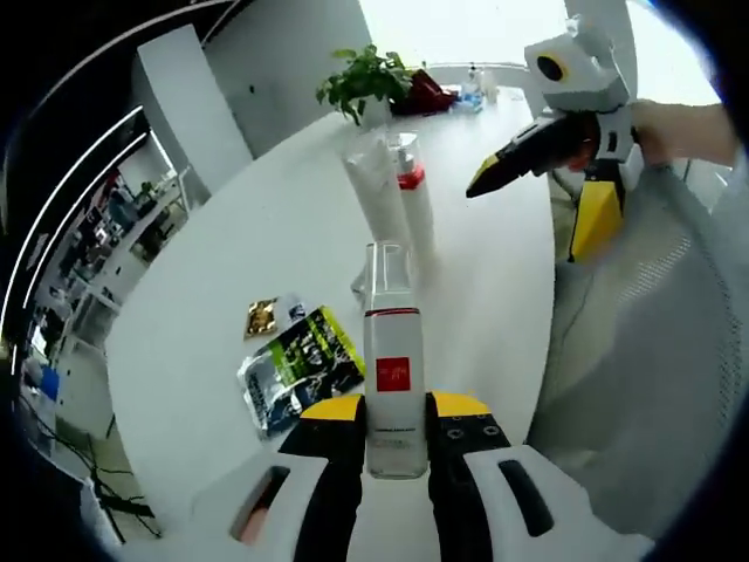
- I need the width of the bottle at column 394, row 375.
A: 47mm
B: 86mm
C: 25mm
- C
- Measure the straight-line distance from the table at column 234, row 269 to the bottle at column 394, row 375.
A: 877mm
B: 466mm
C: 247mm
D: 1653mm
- B
